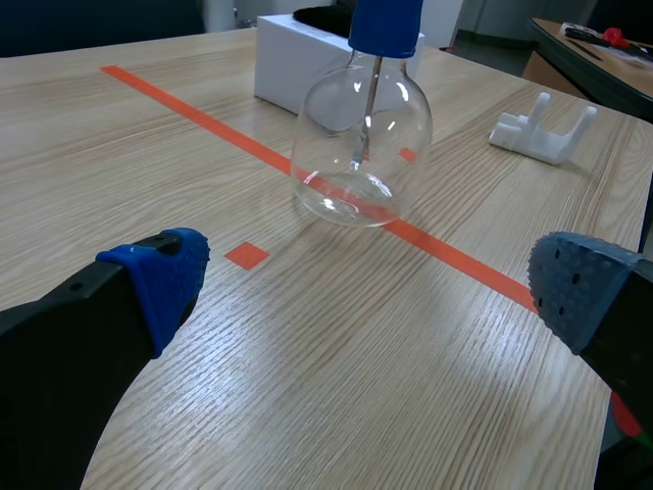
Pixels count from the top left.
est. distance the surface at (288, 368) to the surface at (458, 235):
17 cm.
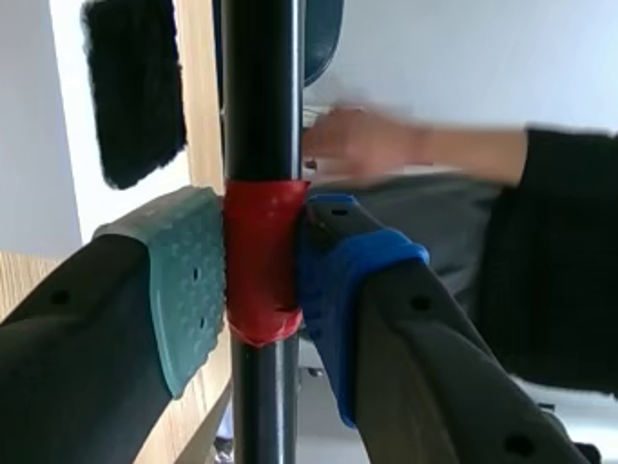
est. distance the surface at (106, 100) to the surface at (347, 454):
240 cm.
